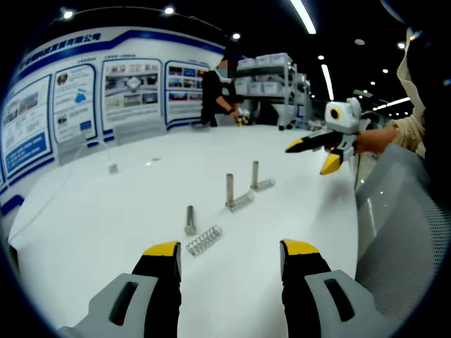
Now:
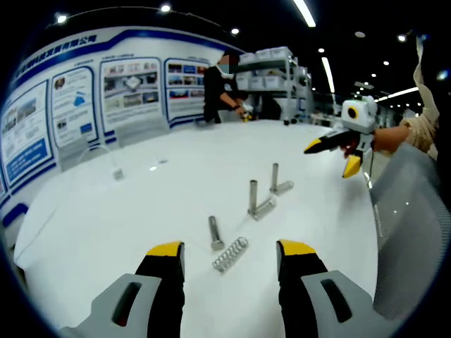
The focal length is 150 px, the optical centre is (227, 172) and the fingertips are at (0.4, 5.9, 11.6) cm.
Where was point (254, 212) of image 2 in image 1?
[231, 204]
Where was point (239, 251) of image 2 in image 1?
[212, 239]
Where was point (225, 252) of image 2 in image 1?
[199, 238]
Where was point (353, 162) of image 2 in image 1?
[332, 159]
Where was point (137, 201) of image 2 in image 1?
[128, 192]
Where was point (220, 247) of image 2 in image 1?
[193, 232]
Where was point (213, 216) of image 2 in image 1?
[191, 205]
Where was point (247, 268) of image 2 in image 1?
[222, 255]
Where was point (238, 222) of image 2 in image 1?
[215, 213]
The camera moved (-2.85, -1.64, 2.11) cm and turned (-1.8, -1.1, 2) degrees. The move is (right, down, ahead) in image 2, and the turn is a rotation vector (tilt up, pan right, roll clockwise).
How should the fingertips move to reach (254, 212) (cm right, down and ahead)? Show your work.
In image 1: (231, 204)
Lens distortion: small
Corrected for the turn = (231, 204) rotated by (1.8, 1.1, -2) degrees = (235, 199)
Shift in x = 235 - 254 = -19 px
Pixels from centre = 235 - 227 = 8 px
Depth = (focal length × move right - pixels from centre × move ahead) / shift = (150 × (-2.85) - 8 × 2.11) / (-19) = (-427.5 - 16.88) / (-19) = -444.38 / (-19) = 23.4 cm
Right of the camera ≈ 4.4 cm
Down from the camera ≈ 6.5 cm
Offset = (right, down, depth) - fingertips = (4.4, 6.5, 23.4) - (0.4, 5.9, 11.6) = (4.0, 0.6, 11.8) cm
Between the fingers? no
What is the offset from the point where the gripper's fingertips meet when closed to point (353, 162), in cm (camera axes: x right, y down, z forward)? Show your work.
In image 1: (332, 159)
Lens distortion: too large to triangulate
Estimated depth ≈ 18.2 cm
Right of the camera ≈ 20.7 cm
Down from the camera ≈ -1.7 cm
Offset = (right, down, depth) - fingertips = (20.7, -1.7, 18.2) - (0.4, 5.9, 11.6) = (20.3, -7.6, 6.6) cm
Between the fingers? no
